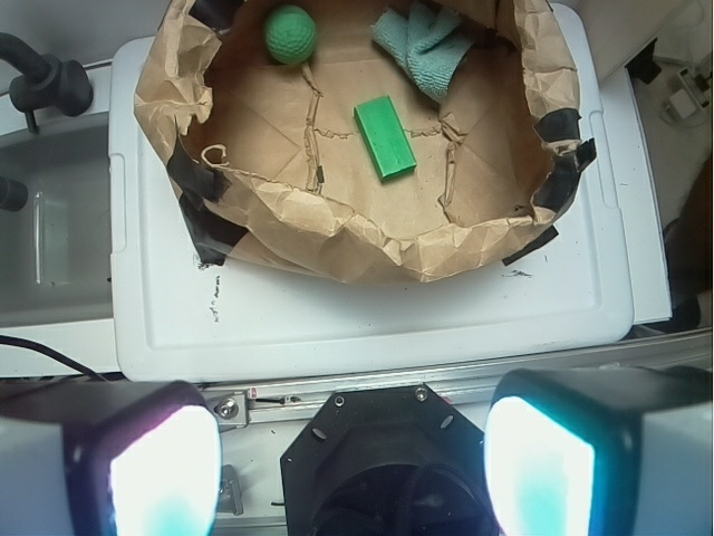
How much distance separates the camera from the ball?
278 millimetres
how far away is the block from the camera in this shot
294 millimetres
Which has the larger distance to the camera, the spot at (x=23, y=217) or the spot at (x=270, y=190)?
the spot at (x=23, y=217)
